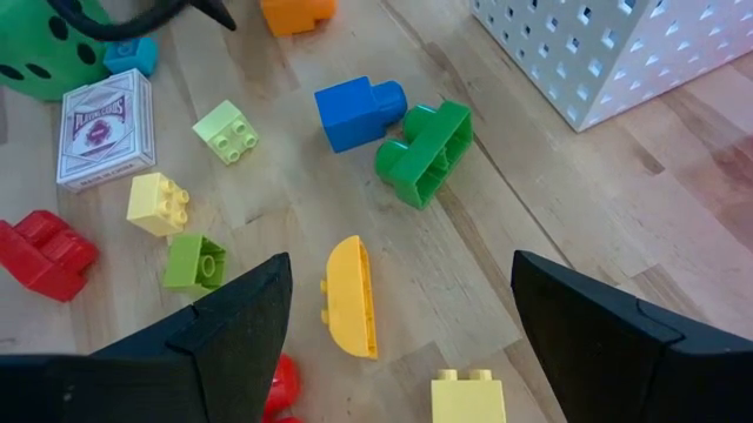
- Does the right side of the frame lie nearer to the white perforated metal basket seen at (605, 52) than the left side does?
= yes
- Which piece, left or right, would the yellow brick seen at (158, 200) land in if the picture were sliced top to bottom at a point between the blue plastic brick seen at (361, 107) and the yellow brick seen at (158, 200)?
= left
- Would moving the blue plastic brick seen at (361, 107) rightward in the camera view bring it horizontally closer to the yellow brick seen at (158, 200)?
= no
